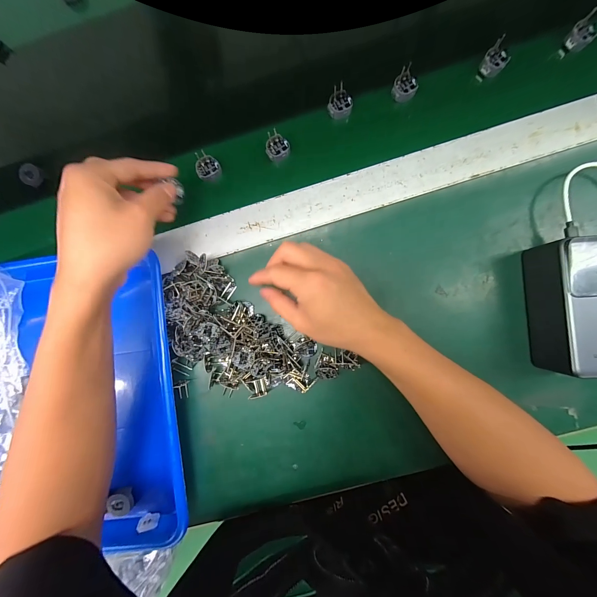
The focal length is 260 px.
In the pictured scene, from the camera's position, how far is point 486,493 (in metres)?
0.245

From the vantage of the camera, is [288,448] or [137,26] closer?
[288,448]

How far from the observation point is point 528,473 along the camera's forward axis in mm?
223

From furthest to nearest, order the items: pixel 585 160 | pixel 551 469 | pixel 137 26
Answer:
pixel 137 26 > pixel 585 160 > pixel 551 469

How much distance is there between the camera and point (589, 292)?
24.0 cm

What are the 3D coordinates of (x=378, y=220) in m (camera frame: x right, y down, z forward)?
(0.093, -0.090, 0.307)

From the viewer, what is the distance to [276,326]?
302 millimetres

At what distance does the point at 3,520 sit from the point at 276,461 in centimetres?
22.5

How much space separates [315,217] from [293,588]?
1.057ft

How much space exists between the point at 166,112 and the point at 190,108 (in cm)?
4.4

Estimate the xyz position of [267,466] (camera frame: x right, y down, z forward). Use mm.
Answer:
(-35, 193, 304)

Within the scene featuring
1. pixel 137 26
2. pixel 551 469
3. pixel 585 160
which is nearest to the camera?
pixel 551 469

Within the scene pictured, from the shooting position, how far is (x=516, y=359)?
28.6 centimetres

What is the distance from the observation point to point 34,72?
37.9cm

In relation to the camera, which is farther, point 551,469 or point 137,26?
point 137,26

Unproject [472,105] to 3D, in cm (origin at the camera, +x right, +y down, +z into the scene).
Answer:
(25.5, -28.2, 38.8)

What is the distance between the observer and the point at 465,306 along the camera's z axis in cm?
29.5

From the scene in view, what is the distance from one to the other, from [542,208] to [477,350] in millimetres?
173

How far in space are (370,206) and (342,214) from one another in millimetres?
33

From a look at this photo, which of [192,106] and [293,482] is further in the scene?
[192,106]

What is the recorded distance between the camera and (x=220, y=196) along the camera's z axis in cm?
34.8

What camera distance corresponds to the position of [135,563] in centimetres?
63.9
